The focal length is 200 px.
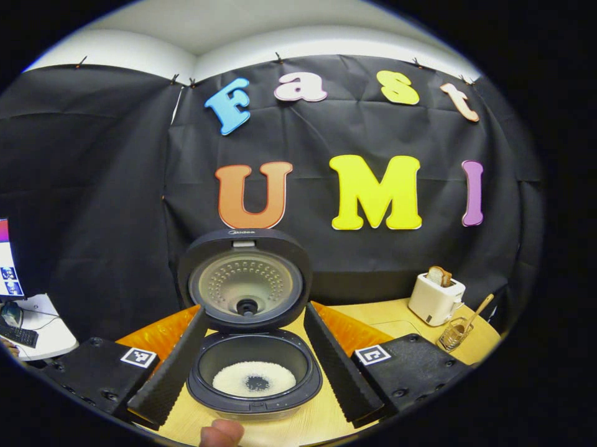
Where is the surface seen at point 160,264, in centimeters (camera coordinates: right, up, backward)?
(-63.3, -22.1, -73.5)

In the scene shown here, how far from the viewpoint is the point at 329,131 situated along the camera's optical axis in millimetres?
641

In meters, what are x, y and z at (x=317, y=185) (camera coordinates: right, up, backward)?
(0.068, 0.146, -0.667)

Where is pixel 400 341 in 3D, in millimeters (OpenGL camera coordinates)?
(57, -67, -74)

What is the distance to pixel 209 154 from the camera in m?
0.74

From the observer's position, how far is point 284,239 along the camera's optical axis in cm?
25.7

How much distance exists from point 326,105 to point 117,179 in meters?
0.92

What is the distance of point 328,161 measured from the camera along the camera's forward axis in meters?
0.65

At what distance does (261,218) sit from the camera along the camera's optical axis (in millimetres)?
687

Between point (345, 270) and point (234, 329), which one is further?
point (345, 270)

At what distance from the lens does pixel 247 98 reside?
708 mm

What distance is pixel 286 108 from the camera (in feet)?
2.23

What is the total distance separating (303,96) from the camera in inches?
25.71

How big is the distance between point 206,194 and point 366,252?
661mm

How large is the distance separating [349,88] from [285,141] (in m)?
0.40

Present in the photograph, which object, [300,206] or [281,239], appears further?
[300,206]

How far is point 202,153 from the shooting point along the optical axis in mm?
744

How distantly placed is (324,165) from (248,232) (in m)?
0.50

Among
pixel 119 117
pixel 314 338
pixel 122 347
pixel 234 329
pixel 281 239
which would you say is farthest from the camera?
pixel 119 117

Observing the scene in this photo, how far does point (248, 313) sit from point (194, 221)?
54.5 centimetres

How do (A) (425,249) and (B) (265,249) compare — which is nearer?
(B) (265,249)

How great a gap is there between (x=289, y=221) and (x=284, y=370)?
519 mm

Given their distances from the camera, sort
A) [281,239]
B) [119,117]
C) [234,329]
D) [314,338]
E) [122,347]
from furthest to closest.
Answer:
1. [119,117]
2. [234,329]
3. [281,239]
4. [314,338]
5. [122,347]
